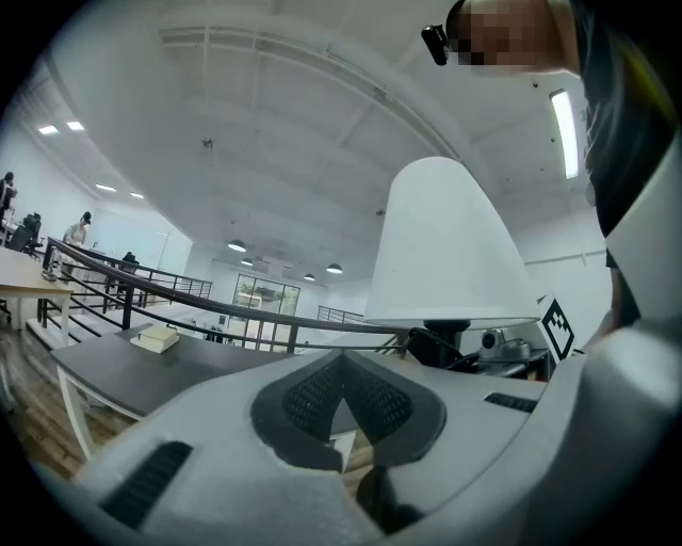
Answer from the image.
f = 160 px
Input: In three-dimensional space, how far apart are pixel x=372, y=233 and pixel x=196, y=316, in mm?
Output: Approximately 8465 mm.
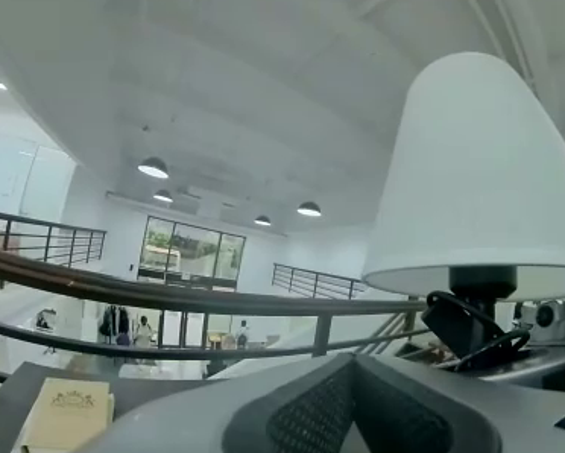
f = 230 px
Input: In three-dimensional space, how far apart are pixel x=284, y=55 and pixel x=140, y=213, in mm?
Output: Approximately 6708 mm.
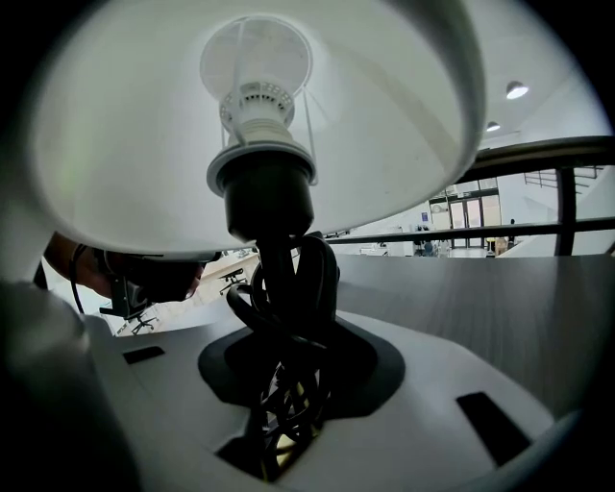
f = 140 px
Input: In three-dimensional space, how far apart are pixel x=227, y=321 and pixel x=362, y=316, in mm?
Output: Approximately 397 mm.
